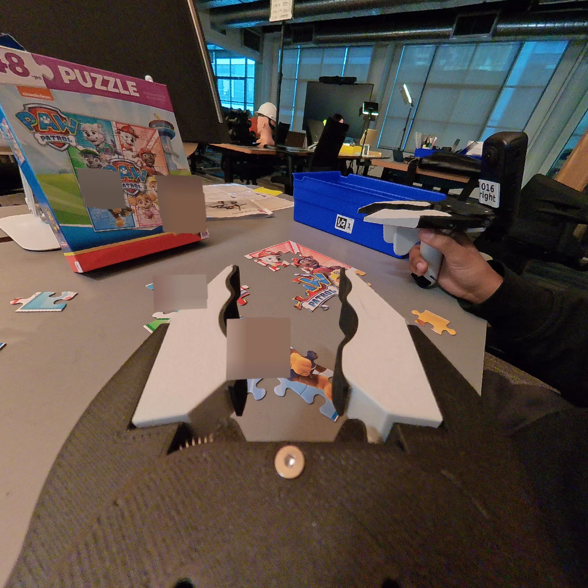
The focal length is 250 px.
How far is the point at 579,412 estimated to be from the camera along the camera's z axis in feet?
0.714

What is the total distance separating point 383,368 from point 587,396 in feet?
1.339

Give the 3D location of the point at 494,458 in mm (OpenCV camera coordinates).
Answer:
(44, 36, 54)

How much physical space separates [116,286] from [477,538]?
0.352 metres

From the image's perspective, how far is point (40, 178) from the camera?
251mm

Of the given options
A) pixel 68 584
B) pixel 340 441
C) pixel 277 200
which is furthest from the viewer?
pixel 277 200

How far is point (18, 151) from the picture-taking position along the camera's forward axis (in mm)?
246

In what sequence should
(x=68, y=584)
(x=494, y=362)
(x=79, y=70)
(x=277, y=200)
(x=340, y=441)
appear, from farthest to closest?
(x=277, y=200)
(x=494, y=362)
(x=79, y=70)
(x=340, y=441)
(x=68, y=584)

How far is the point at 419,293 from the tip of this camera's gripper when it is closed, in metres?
0.290

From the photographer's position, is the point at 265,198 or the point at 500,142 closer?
the point at 500,142

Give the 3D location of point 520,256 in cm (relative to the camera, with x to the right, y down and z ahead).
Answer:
(151.1, -25.0, 164.6)

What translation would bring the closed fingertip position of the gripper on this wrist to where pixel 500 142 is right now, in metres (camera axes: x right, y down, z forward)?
(0.228, -0.152, 0.120)

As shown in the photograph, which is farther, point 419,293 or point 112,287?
point 419,293

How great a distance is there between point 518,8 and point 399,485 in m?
6.642

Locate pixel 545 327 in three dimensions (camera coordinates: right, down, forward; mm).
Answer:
(303, 40, 297)

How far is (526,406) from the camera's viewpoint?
0.285 meters

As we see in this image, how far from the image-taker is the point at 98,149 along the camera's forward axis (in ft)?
0.938

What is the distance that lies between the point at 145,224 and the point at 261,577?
1.240ft

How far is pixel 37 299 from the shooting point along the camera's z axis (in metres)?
0.258

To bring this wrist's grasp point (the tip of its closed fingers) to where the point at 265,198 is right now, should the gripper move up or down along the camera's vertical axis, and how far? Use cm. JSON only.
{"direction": "up", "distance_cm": 26.9}

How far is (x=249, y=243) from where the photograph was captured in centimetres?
44.7

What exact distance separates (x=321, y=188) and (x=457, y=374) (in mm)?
500

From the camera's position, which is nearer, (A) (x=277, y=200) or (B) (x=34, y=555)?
(B) (x=34, y=555)

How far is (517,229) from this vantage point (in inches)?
62.87

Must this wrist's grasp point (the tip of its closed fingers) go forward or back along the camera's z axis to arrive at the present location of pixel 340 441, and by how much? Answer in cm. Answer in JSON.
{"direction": "back", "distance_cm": 9.5}

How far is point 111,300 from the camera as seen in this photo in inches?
10.72

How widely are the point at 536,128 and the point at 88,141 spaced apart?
7.220 m
